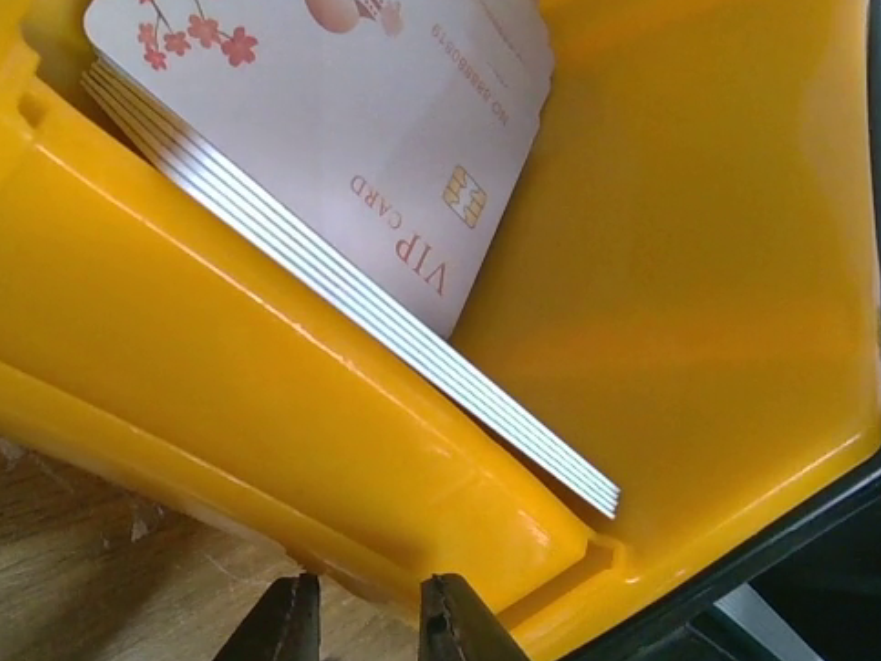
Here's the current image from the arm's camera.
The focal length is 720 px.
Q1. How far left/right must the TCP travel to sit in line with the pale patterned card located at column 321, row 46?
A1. For the pale patterned card located at column 321, row 46: 7 mm left.

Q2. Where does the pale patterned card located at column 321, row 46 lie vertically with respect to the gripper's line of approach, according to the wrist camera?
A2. Roughly 68 mm up.

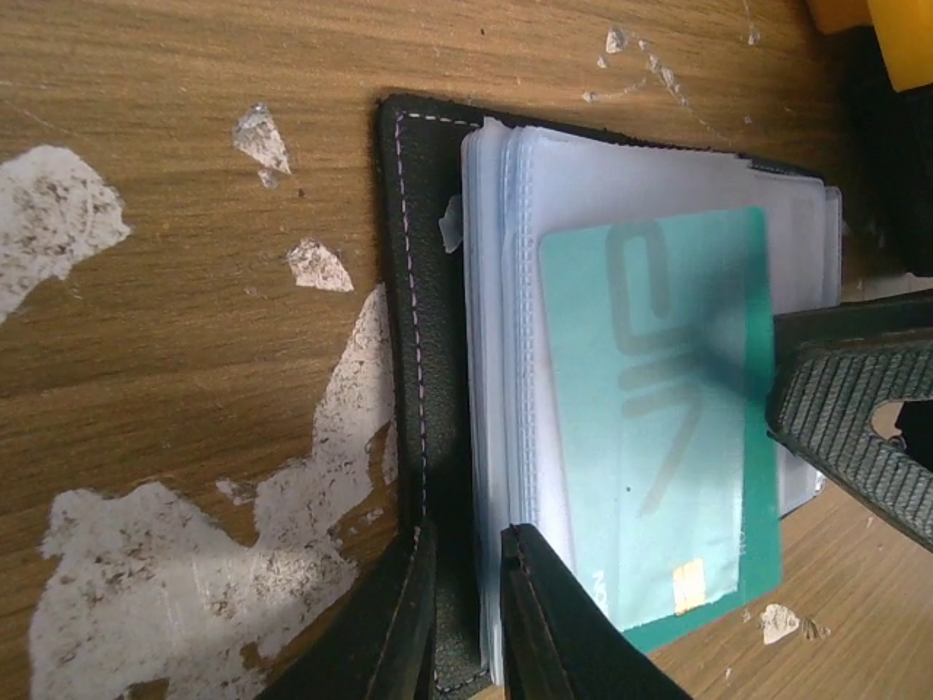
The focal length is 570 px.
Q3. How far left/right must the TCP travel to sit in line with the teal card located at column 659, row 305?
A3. For the teal card: 36 mm right.

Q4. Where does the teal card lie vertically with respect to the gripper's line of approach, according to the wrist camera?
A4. Roughly 34 mm up.

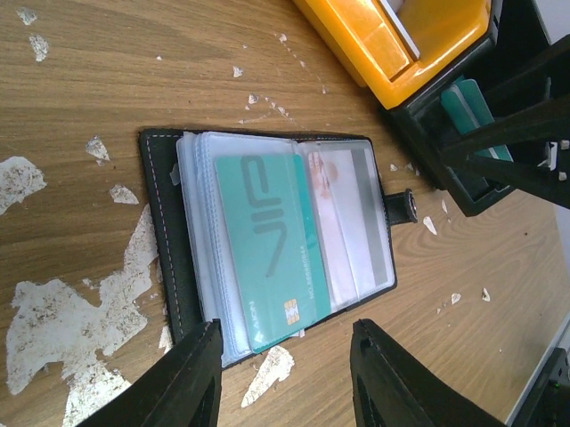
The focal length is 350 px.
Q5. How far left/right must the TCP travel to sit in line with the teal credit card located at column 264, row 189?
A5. For the teal credit card located at column 264, row 189: 10 mm left.

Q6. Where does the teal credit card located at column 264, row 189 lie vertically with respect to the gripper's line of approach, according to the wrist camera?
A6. Roughly 14 mm up.

